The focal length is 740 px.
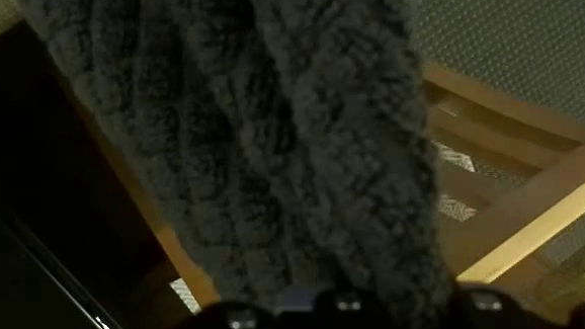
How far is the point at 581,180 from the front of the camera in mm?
728

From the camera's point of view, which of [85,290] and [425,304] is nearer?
[425,304]

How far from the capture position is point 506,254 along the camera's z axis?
0.71 meters

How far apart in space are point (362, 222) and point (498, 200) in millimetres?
659

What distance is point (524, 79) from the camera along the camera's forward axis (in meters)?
2.11

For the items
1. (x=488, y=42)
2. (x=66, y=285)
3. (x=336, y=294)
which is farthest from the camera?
(x=488, y=42)

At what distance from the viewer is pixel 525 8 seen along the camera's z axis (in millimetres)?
2006

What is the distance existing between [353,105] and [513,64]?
80.21 inches

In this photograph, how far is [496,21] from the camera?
6.486 feet

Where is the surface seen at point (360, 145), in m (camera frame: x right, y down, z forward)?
(0.012, -0.003, 0.134)

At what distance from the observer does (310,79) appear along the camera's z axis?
0.441ft

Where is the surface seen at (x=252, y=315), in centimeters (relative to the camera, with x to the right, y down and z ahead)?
(-0.7, 2.5, 12.1)

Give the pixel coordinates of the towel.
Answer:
(247, 66)

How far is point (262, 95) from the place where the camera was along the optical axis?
14.6 cm

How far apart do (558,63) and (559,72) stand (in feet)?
0.10

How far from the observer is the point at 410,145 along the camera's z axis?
0.437 feet

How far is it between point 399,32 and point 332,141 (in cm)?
2.2
